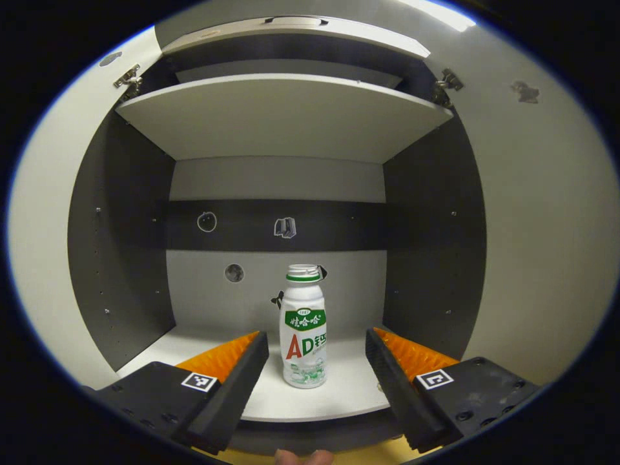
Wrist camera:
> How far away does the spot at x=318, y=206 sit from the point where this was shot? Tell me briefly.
From the lens, the spot at x=318, y=206 is about 45.6 cm away.
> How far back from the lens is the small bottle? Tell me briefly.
The small bottle has a depth from the camera of 21.3 cm.
